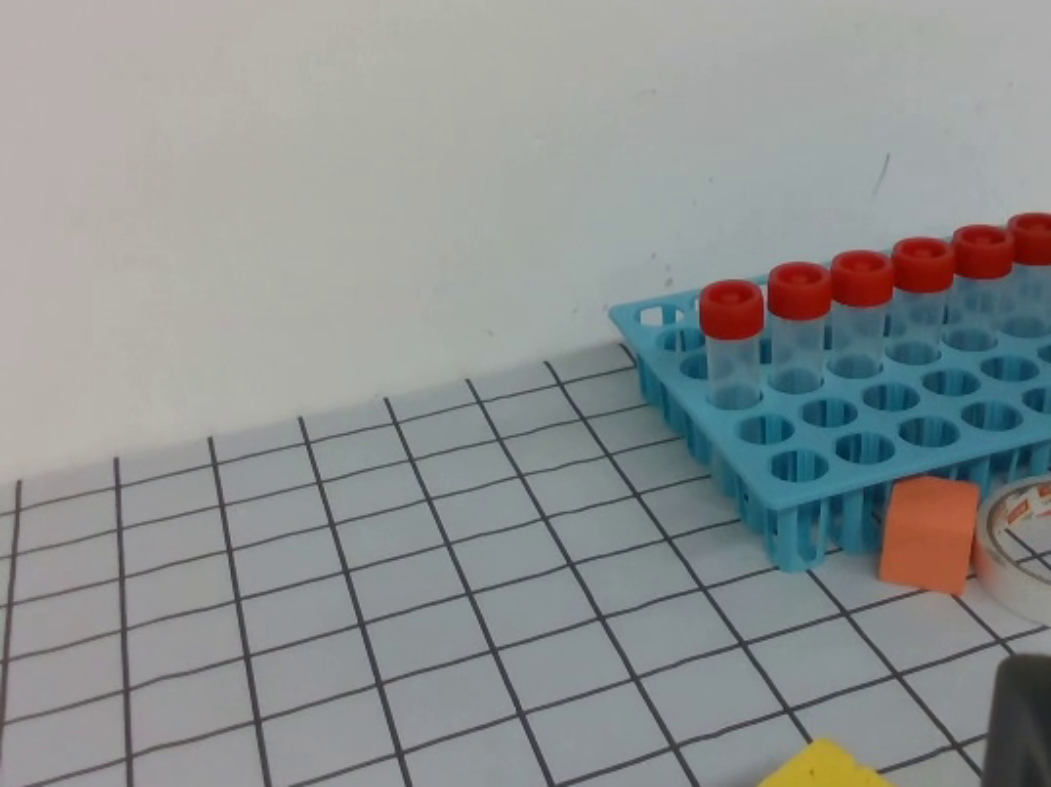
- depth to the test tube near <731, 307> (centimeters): 51.9
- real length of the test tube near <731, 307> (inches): 2.3
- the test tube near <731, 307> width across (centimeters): 2.4
